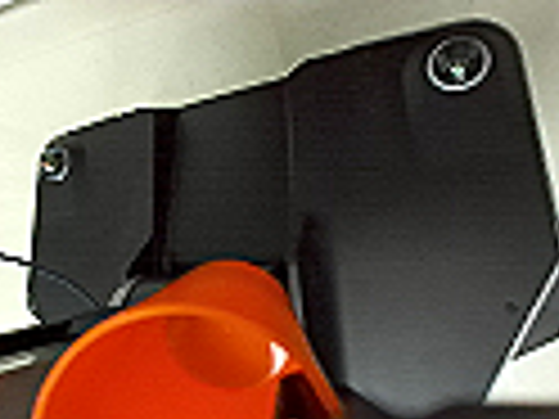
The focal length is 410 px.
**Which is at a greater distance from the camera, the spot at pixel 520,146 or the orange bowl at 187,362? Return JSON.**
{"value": "spot at pixel 520,146"}

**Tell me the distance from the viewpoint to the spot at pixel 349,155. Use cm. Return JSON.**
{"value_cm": 43.8}

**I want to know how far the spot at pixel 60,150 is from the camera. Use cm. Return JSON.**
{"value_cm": 58.0}

